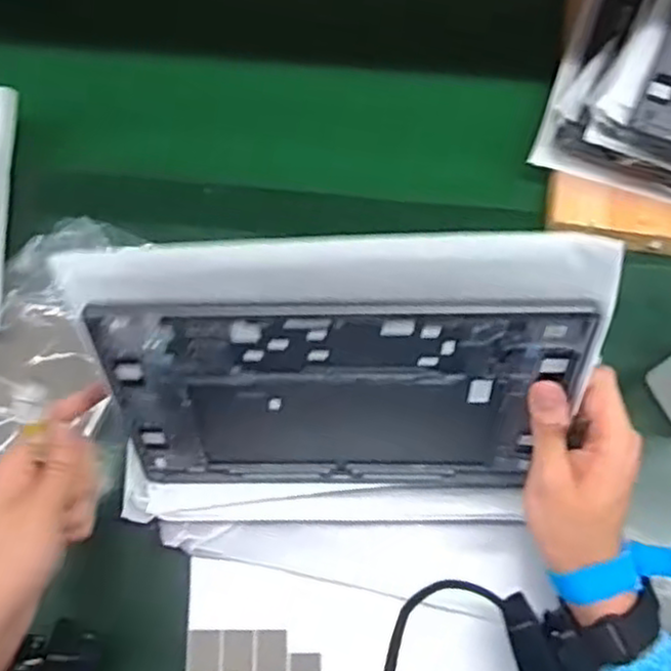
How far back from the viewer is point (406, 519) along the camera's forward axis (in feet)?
1.637

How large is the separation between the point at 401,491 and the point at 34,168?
378 mm

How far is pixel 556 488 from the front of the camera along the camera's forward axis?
41.9 cm

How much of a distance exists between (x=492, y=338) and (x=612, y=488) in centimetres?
11.4

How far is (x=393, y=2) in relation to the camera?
0.706 meters

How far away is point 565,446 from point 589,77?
30.7cm

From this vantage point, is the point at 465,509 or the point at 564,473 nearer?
the point at 564,473

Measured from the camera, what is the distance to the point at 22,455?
0.425 meters

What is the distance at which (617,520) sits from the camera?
16.58 inches

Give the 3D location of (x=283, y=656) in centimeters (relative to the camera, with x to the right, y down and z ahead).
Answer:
(-3.4, 20.9, 48.4)

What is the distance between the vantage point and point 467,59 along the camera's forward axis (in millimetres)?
740

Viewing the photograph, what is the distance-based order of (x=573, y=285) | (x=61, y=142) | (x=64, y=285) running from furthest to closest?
(x=61, y=142) > (x=64, y=285) > (x=573, y=285)

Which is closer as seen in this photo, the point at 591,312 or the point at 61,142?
the point at 591,312

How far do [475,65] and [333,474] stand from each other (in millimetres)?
462

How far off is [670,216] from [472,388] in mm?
247

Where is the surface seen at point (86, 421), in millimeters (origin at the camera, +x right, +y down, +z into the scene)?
(-181, 63, 539)

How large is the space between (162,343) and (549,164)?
33.6 centimetres

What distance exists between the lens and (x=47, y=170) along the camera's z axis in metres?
0.591

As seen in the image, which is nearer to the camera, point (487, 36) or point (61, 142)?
point (61, 142)

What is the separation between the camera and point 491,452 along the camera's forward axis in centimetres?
46.7

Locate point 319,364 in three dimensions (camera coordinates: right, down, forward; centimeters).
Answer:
(-0.9, 1.6, 40.6)

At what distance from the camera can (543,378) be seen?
1.347ft

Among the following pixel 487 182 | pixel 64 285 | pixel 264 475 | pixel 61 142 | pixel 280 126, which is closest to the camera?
pixel 64 285
